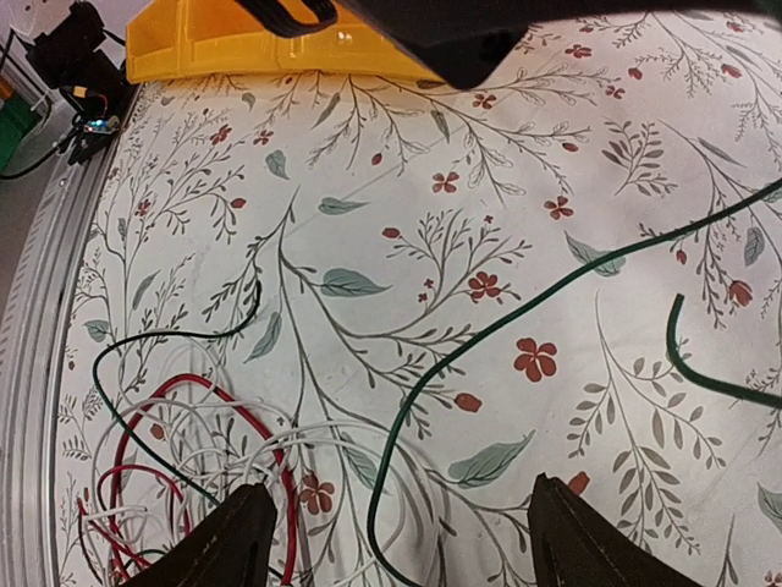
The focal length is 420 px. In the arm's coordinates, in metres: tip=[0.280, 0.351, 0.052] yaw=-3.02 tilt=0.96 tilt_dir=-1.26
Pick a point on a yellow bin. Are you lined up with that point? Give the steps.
Yellow bin: pixel (180, 37)
Going straight down, the gripper lands at: (431, 500)
Gap right in the picture ≈ -0.175 m
Gap up in the picture ≈ 0.320 m
Picture right, in the arm's axes = (cos(yaw), sin(yaw)) = (cos(-3.02), sin(-3.02)) = (-0.993, -0.121)
Picture up, in the arm's axes = (-sin(yaw), cos(yaw)) = (0.121, -0.993)
Move = gap right × picture right + gap up × picture up = -0.175 × (-0.993, -0.121) + 0.320 × (0.121, -0.993) = (0.212, -0.297) m
Goal = tip + move = (0.280, 0.351) + (0.212, -0.297) = (0.492, 0.054) m
Distance to move = √(0.212² + (-0.297)²) = 0.365 m
Lined up (within 0.02 m)? 0.365 ≥ 0.02, so no
